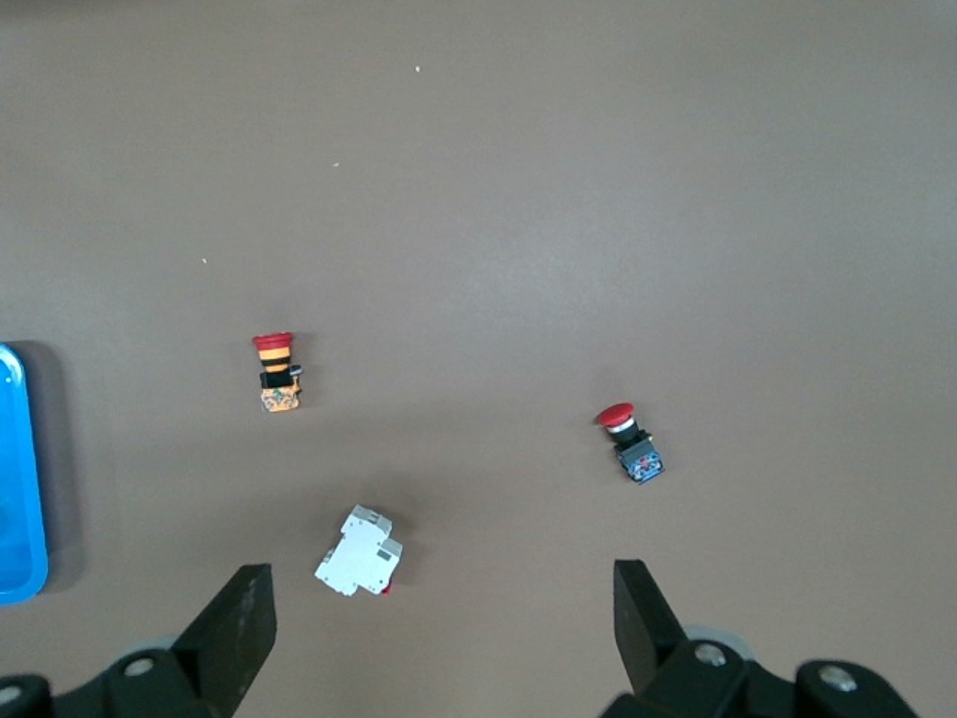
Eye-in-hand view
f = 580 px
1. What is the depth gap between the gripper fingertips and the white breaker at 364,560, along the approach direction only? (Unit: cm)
approximately 39.3 centimetres
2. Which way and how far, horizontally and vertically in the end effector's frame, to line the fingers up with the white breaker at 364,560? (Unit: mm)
left 103 millimetres, down 185 millimetres
